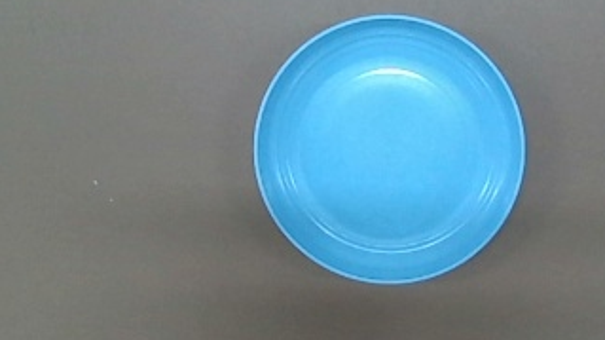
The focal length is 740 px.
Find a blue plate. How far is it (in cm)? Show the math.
Pixel: (387, 126)
Endpoints: (255, 149), (524, 149)
Span in the image = 524 - 255 = 269 px
True span ≈ 19.6 cm
Distance = focal length · true span / span in the image = 740 · 19.6 / 269 = 53.9 cm
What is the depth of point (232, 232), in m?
0.573
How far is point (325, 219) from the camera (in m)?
0.560
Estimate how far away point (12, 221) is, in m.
0.579
